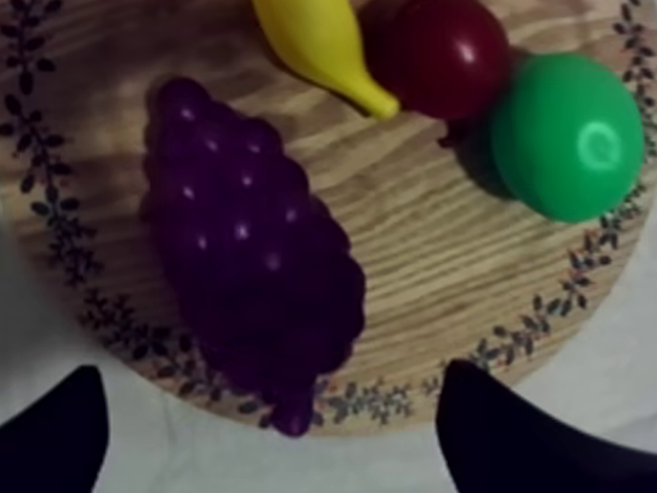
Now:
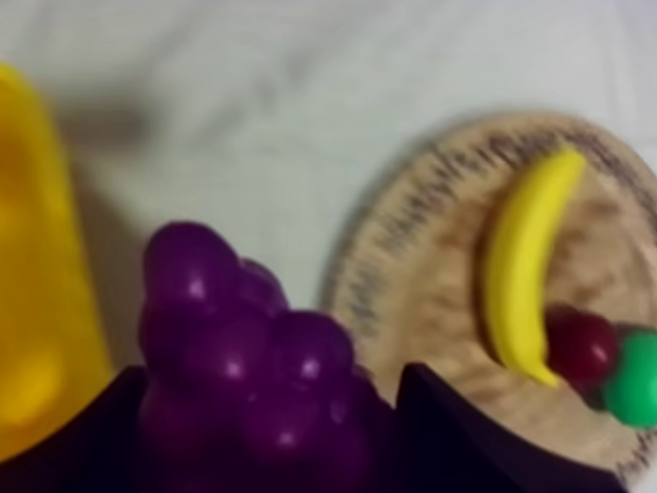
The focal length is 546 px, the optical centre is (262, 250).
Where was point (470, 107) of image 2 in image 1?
out of view
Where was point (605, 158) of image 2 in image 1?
out of view
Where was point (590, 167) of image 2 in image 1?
out of view
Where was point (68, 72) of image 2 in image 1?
out of view
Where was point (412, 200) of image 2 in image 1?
out of view
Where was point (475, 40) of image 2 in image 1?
out of view
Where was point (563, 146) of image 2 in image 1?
out of view
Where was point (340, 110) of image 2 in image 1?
out of view
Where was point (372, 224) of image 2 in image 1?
out of view
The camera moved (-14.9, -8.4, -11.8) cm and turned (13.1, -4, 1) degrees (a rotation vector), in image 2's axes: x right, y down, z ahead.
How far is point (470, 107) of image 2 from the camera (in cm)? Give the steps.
Same point in image 1: out of view, so can't triangulate
Depth: about 34.4 cm
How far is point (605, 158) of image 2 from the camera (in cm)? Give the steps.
Same point in image 1: out of view, so can't triangulate
Depth: about 34.7 cm
